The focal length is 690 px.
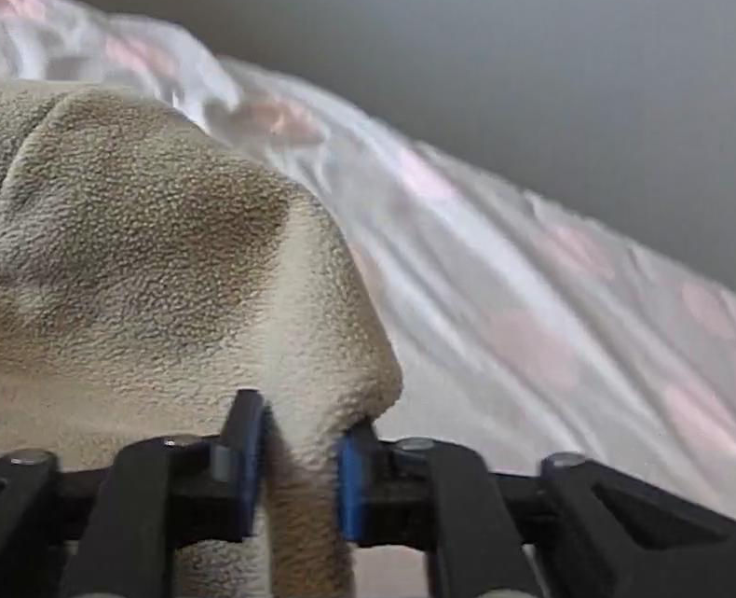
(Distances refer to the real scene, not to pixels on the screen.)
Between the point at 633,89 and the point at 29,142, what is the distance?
1.292 meters

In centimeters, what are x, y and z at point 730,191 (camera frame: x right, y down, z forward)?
(74.3, -20.2, 127.7)

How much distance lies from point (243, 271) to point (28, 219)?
2.18 inches

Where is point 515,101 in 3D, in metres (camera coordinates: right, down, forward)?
(0.294, -0.381, 1.314)

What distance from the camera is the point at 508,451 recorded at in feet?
1.233

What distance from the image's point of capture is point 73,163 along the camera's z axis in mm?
155

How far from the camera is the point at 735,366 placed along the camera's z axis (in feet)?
1.762

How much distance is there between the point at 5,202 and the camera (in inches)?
6.05

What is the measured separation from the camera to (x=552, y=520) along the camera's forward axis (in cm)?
8.7

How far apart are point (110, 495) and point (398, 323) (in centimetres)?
35.2

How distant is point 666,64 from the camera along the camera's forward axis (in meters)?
1.197

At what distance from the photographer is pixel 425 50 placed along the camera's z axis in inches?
51.14

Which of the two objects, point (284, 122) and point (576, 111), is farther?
point (576, 111)

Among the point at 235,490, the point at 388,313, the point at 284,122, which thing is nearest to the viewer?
the point at 235,490

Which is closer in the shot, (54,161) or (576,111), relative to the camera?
(54,161)

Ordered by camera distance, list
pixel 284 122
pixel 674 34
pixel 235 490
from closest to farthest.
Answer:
1. pixel 235 490
2. pixel 284 122
3. pixel 674 34

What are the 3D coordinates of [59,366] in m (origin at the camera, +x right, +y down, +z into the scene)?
(-0.073, 0.017, 0.156)

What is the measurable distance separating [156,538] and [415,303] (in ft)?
1.250

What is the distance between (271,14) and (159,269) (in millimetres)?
1307

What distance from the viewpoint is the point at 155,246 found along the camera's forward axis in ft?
0.504

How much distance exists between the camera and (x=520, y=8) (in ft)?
3.995

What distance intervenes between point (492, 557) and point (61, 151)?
0.447 feet

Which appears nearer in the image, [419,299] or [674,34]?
[419,299]
